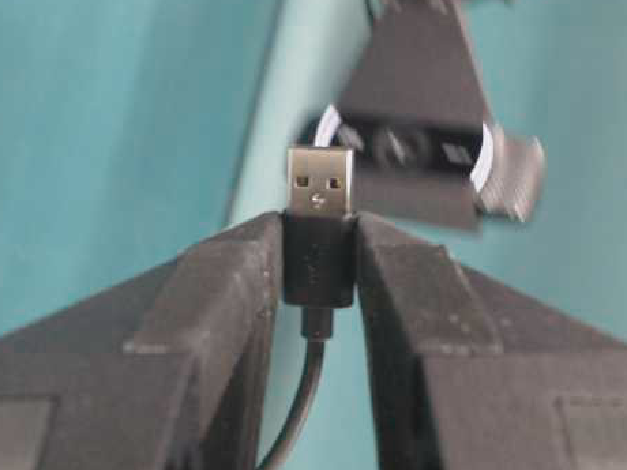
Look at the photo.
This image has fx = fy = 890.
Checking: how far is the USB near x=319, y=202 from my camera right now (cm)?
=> 15.4
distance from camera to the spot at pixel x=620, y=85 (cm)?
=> 58.6
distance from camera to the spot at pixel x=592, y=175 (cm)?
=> 59.3
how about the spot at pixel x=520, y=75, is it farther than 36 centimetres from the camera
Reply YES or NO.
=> YES
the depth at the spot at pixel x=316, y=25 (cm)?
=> 60.1
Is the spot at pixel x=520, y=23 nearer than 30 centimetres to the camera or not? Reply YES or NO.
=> NO
